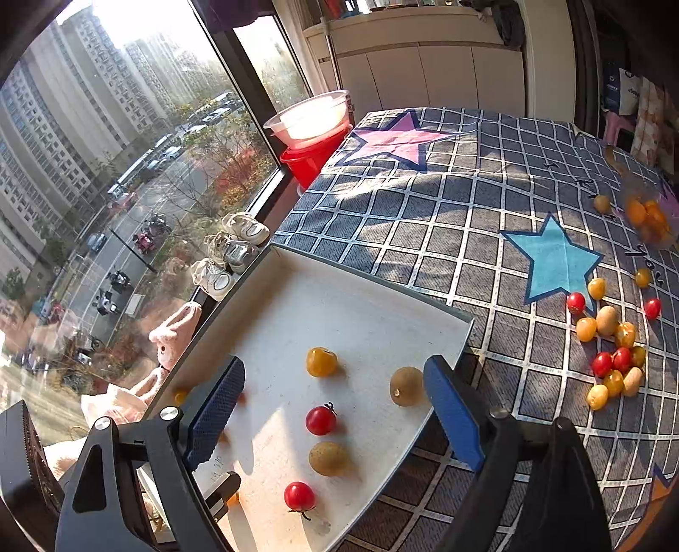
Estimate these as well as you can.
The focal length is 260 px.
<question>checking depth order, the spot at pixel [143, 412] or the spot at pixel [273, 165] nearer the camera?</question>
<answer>the spot at pixel [143, 412]</answer>
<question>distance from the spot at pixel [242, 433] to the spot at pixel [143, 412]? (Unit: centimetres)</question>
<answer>33.2 cm</answer>
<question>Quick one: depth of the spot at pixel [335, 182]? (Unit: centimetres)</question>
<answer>35.8 cm</answer>
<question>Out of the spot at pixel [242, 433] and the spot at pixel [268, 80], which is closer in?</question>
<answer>the spot at pixel [242, 433]</answer>
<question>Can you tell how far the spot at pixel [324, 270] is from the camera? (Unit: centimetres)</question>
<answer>24.2 cm</answer>
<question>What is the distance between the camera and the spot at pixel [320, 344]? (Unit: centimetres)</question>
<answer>22.1 cm</answer>
